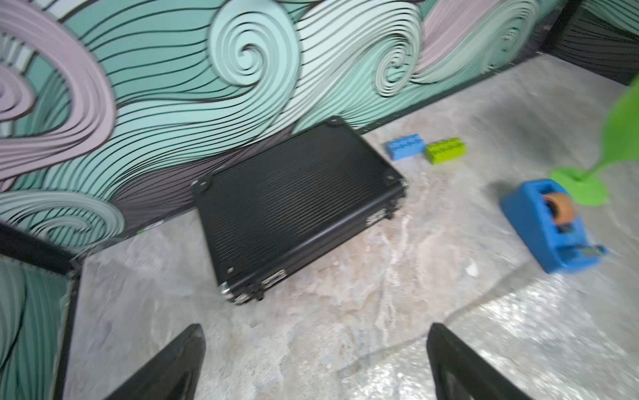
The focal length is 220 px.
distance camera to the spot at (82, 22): 9.5 in.
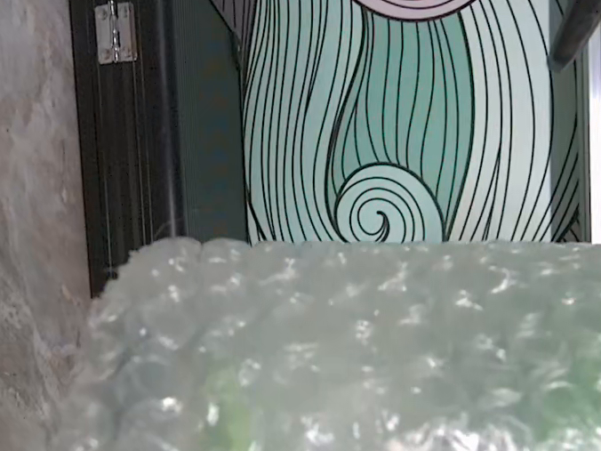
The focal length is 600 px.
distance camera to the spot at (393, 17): 24.2 in.
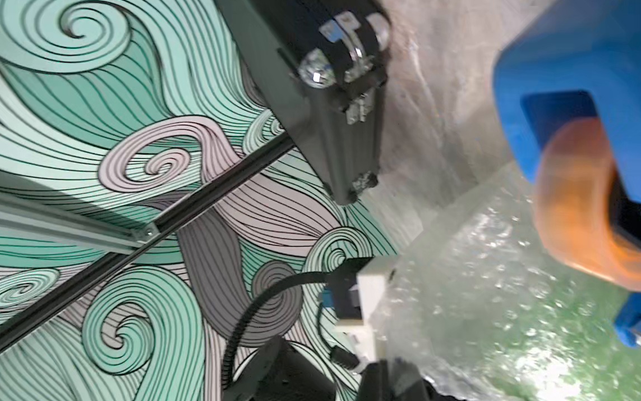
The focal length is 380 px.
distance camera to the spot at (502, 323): 6.7 in.
